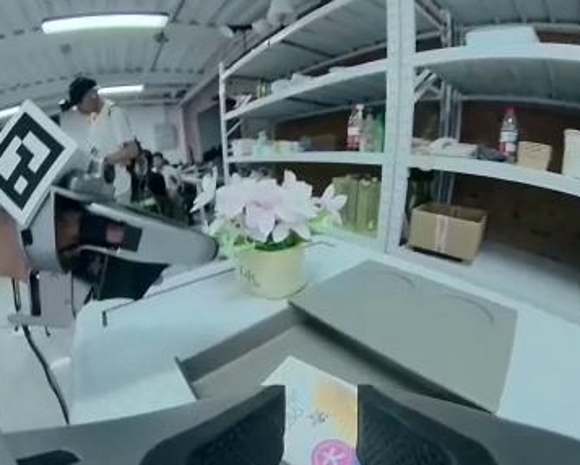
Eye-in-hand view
**Of the package at pixel (x=324, y=433) and the spot at (x=246, y=384), which sits deeper in the scene? It may not be in the frame, in which case answer "not visible".**
The spot at (x=246, y=384)

